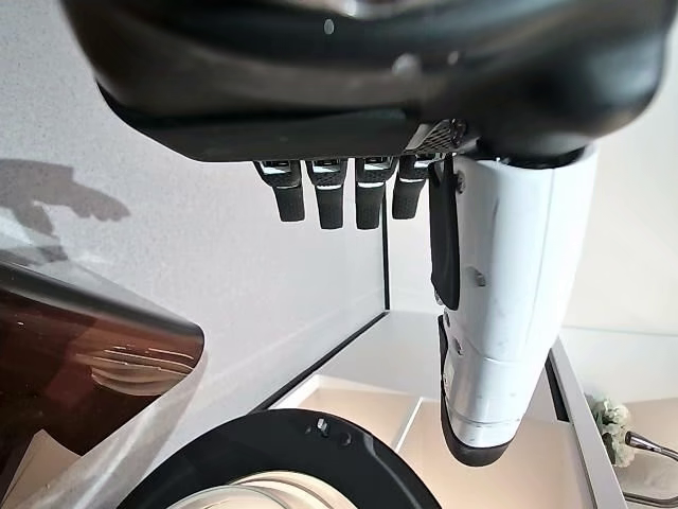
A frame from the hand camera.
depth of the point at (x=650, y=325)
Tell me briefly. -> Close to 1056 millimetres.
How far would I have to move to get from the point at (x=268, y=374) to the point at (x=270, y=193) in a straight line? Tell me briefly. -> Approximately 431 millimetres.
depth check: the point at (x=634, y=142) beyond the point at (x=270, y=193)? (Y/N) -> Y
Find the distance between the point at (x=218, y=325) and the point at (x=85, y=208). Tell me briefly. -> approx 316 millimetres
What distance is the point at (x=85, y=208) from the camera at? Tell me briefly. -> Its depth is about 476 millimetres.
Along the camera's optical axis, how much farther is the point at (x=326, y=280) than the point at (x=268, y=374)? Tell me briefly. -> The point at (x=326, y=280) is farther by 234 millimetres.
